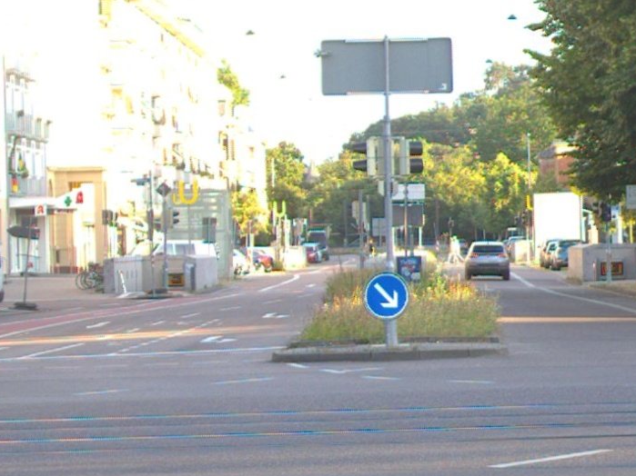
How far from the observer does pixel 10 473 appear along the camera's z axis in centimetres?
2097

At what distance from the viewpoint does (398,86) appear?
47345 mm

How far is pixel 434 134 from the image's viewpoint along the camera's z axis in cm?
4736

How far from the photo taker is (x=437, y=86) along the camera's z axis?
155 ft

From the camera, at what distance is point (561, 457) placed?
71.5ft

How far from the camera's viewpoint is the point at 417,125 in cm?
4731

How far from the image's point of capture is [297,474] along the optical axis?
20.7m
